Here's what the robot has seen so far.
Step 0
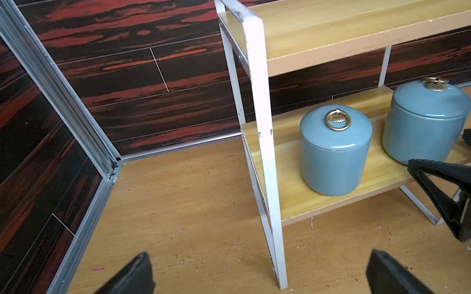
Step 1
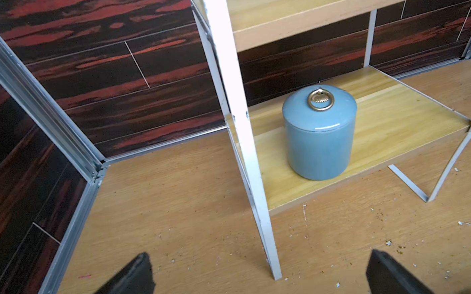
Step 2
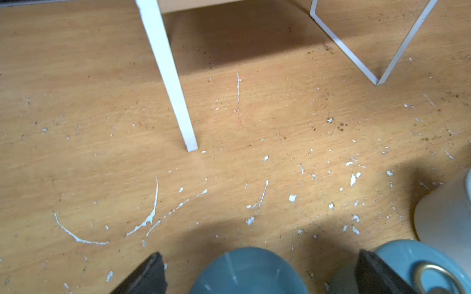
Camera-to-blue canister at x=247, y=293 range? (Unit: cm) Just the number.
12.4
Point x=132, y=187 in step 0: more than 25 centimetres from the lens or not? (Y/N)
Y
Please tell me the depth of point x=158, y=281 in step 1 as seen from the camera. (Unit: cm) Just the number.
39.1
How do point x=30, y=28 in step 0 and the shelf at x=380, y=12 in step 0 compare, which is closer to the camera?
shelf at x=380, y=12 in step 0
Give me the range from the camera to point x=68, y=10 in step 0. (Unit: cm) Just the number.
46.0
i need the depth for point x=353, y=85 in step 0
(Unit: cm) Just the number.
61.6
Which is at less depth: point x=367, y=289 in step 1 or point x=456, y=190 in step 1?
point x=367, y=289 in step 1
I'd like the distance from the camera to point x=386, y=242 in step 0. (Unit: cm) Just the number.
35.9
